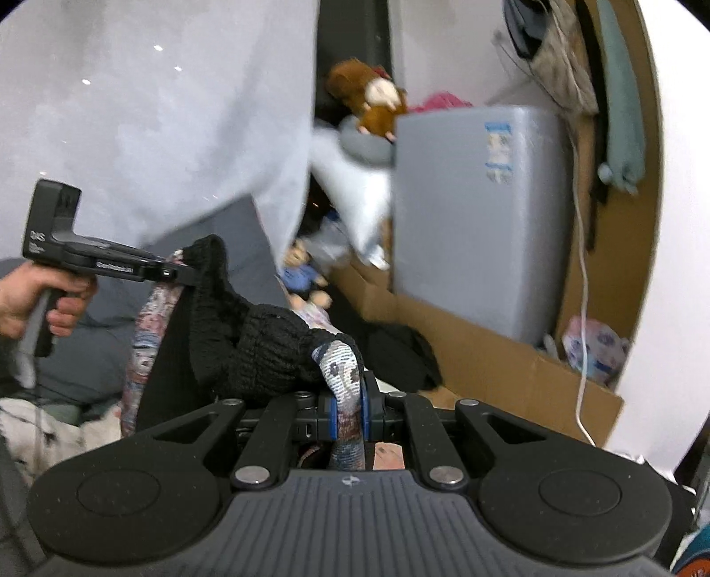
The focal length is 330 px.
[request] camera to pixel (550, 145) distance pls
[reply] 67.5 centimetres.
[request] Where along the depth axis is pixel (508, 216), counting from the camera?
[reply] 70.2 centimetres.
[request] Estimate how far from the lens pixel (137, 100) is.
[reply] 69.1 centimetres.
